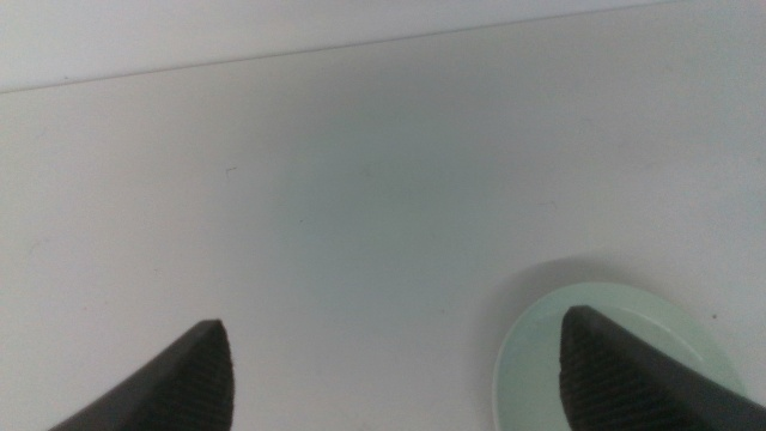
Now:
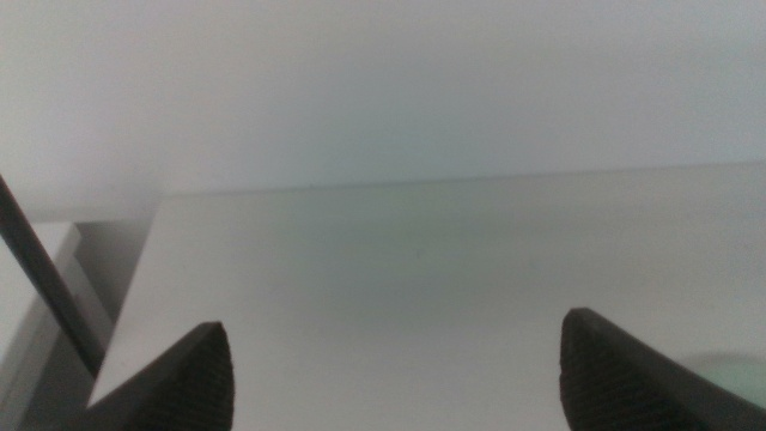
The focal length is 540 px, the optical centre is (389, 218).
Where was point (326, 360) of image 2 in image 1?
[116, 350]
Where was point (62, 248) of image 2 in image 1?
out of view
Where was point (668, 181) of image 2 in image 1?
[517, 50]
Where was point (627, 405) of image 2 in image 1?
on the gripper
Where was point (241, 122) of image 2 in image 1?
out of view
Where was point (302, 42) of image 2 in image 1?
out of view
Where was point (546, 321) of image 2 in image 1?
[382, 254]
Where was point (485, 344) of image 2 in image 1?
[313, 295]
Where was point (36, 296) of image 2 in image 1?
out of view
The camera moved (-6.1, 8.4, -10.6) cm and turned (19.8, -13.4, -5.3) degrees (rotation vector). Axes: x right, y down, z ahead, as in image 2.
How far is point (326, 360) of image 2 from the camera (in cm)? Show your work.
Same point in image 1: (116, 350)
Lens distortion: small
Corrected for the turn = (116, 350) rotated by (-19.8, 13.4, 5.3) degrees = (214, 528)
Disparity in y = 528 − 360 = 168 px
Pixels from centre = 528 − 218 = 310 px
Depth = (focal length × move down − pixels from centre × move ahead) / disparity = (540 × 8.4 − 310 × (-10.6)) / 168 = (4536 − (-3286)) / 168 = 7822 / 168 = 46.6 cm
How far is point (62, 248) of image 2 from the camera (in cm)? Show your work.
Same point in image 1: out of view, so can't triangulate
Depth ≈ 59.4 cm
